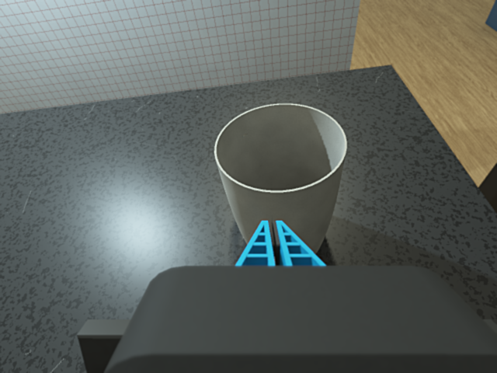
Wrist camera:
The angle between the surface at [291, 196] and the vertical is 0 deg.
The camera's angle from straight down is 41 deg.
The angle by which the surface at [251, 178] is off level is 86 deg.
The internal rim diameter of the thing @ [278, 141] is 0.087 metres.
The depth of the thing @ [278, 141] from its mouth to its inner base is 0.112 metres.
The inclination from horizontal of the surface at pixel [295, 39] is 90 deg.
